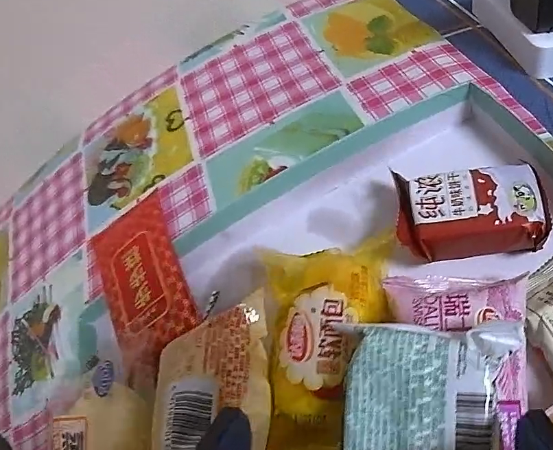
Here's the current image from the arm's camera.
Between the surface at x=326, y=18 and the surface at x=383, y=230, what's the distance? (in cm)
25.5cm
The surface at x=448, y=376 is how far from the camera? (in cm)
11.3cm
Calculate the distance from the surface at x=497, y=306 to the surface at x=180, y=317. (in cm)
15.1cm
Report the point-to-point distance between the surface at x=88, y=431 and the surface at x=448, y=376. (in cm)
16.0cm
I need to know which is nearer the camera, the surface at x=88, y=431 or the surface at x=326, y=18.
The surface at x=88, y=431
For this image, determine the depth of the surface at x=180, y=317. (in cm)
20.9cm
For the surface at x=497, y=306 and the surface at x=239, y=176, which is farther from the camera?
The surface at x=239, y=176
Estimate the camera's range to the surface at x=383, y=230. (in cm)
22.8cm
